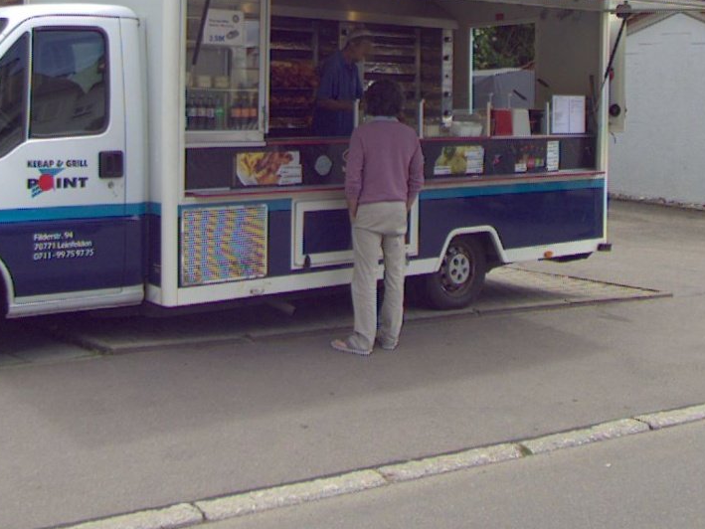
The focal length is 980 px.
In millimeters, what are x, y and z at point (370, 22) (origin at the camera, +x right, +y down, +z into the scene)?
(166, -2240, 9297)

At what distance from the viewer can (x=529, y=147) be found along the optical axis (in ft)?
26.5

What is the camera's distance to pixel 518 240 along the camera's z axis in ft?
25.9

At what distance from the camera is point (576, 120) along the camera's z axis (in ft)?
27.9

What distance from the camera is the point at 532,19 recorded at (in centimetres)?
877

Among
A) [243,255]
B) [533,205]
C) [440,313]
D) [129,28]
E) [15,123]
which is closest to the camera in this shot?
[15,123]

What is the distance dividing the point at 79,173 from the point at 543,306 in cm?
388

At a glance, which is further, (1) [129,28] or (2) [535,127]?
(2) [535,127]

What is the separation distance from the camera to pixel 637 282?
906 centimetres

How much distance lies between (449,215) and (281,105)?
2109mm

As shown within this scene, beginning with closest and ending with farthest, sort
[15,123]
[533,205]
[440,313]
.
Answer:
[15,123] → [440,313] → [533,205]

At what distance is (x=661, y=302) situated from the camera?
829cm

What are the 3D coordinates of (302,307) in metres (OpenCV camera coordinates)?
(-0.37, 0.29, 7.02)

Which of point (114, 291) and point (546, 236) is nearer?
point (114, 291)

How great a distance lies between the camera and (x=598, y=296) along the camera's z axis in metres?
8.34

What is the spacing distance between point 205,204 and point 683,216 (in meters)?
10.4

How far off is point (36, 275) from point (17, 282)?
111 mm

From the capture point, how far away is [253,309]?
695 cm

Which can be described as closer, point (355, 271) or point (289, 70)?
point (355, 271)

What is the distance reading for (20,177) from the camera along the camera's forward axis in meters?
5.32

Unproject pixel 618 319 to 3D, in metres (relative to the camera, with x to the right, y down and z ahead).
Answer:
(1.97, 0.38, 7.64)

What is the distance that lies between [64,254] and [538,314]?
11.9ft

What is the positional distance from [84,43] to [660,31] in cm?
1312
